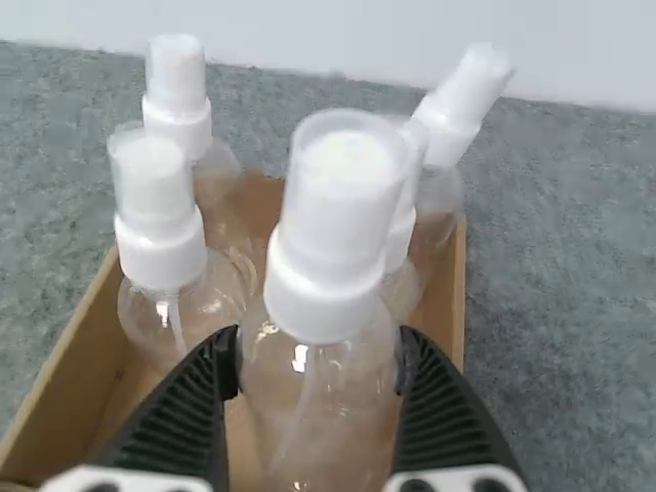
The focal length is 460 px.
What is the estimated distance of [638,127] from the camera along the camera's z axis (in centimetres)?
35.8

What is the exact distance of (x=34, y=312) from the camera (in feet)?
0.80

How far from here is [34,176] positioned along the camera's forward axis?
296 millimetres

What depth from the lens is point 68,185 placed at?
29.4 centimetres

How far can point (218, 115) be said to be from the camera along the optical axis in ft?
1.14

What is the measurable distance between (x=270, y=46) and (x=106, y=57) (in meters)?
0.13

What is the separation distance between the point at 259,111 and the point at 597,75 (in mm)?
271

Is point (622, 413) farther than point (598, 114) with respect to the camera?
No

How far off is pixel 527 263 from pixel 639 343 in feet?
0.23

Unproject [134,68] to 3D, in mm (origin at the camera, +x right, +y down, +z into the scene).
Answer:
(-158, -139, 362)

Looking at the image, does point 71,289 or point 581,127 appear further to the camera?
point 581,127

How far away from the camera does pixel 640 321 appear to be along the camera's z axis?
262 millimetres

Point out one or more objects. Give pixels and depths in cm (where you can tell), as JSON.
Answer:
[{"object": "capped bottle", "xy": [326, 309]}, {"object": "cardboard box", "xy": [62, 394], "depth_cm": 18.4}, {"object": "leaning bottle", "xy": [451, 134]}]

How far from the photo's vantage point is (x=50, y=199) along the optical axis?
11.28 inches

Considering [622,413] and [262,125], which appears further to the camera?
[262,125]

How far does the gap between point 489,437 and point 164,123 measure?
0.440 ft

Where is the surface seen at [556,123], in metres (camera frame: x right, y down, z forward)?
(0.168, -0.095, 0.356)

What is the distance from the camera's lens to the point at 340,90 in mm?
371
